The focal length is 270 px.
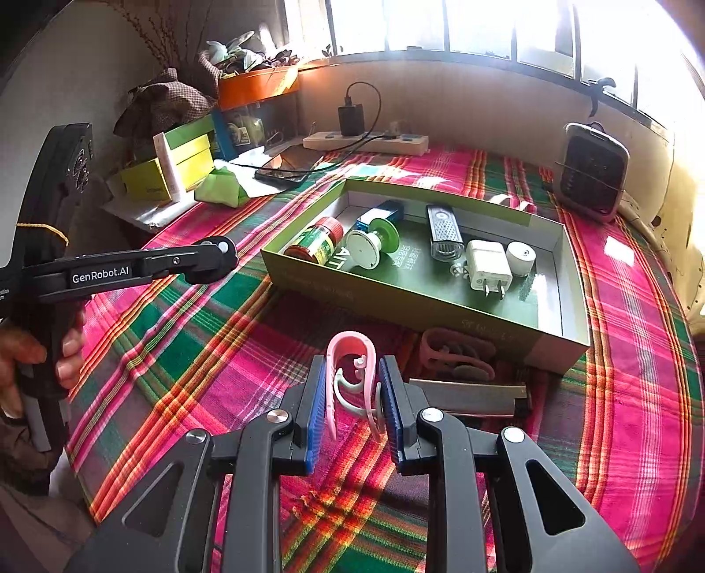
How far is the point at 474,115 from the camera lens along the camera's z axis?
424 mm

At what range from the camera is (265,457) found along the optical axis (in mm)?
60

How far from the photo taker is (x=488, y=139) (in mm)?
444

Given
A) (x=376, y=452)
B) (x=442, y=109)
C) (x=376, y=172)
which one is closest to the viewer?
(x=376, y=452)

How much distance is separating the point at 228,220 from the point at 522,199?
1.336ft

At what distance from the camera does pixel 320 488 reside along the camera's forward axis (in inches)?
4.54

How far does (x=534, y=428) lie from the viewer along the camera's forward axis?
12.0 centimetres

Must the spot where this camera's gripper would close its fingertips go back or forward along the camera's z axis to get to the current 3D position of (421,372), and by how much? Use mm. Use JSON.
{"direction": "forward", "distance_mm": 30}

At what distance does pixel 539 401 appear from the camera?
131 millimetres

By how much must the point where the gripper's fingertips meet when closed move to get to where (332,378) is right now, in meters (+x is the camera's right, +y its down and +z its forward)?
(-0.009, -0.002, -0.018)

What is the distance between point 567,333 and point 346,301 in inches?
6.65

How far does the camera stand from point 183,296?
23.1 cm

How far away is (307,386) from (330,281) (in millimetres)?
100

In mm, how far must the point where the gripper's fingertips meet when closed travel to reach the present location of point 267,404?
65

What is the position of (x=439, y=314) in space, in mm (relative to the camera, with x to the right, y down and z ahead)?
(53, 11, 156)

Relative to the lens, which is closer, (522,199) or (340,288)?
(340,288)

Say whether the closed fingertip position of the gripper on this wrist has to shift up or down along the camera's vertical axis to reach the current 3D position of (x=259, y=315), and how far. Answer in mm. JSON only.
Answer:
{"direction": "up", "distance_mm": 21}

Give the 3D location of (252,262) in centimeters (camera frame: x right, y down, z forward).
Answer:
(-9.7, -3.3, 25.3)

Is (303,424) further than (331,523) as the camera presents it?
No

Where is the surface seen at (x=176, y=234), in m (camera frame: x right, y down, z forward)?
(-0.250, -0.088, 0.325)

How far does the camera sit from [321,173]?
398 millimetres

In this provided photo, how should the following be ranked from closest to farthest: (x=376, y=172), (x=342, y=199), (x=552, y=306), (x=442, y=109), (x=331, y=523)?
(x=331, y=523), (x=552, y=306), (x=342, y=199), (x=376, y=172), (x=442, y=109)

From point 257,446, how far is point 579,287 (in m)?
0.217

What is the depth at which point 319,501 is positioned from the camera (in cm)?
11.0

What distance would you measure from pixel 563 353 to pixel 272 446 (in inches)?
6.57

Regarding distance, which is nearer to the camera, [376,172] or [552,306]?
[552,306]

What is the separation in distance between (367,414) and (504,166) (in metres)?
0.499
